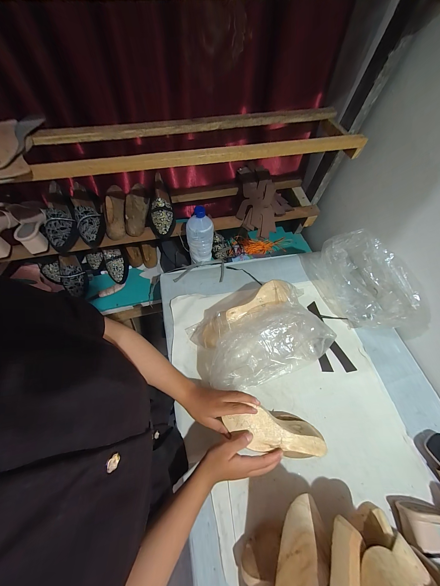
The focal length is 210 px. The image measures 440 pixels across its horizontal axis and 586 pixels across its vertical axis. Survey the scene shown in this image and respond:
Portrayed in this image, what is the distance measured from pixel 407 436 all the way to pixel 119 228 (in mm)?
957

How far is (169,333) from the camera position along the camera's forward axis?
1.943 ft

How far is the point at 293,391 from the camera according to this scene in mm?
541

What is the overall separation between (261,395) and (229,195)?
72.0cm

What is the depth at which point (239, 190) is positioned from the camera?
837 mm

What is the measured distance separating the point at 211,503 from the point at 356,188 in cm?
94.0

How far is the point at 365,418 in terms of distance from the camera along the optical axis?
1.675ft

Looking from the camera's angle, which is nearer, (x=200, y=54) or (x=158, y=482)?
(x=158, y=482)

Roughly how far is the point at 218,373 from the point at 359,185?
724mm

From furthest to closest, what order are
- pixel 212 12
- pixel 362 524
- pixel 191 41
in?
pixel 191 41 → pixel 212 12 → pixel 362 524

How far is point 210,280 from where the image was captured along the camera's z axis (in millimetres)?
676

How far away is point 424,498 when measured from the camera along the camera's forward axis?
0.447m

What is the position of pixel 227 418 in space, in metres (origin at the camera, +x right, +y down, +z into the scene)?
(0.015, 0.246, 0.405)

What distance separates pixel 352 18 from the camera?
48.8 centimetres

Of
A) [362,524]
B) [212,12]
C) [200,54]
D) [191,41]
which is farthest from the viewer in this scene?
[200,54]

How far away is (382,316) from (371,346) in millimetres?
108

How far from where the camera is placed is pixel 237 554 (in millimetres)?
392

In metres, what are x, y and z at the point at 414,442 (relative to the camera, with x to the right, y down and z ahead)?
(0.476, 0.365, 0.503)

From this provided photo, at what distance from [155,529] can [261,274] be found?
0.620 m

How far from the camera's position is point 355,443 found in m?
0.488

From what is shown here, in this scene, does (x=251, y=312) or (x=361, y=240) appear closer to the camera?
(x=251, y=312)

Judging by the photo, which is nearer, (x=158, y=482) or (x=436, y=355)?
(x=158, y=482)

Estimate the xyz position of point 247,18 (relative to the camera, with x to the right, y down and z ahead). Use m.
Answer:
(0.060, -0.586, 0.439)
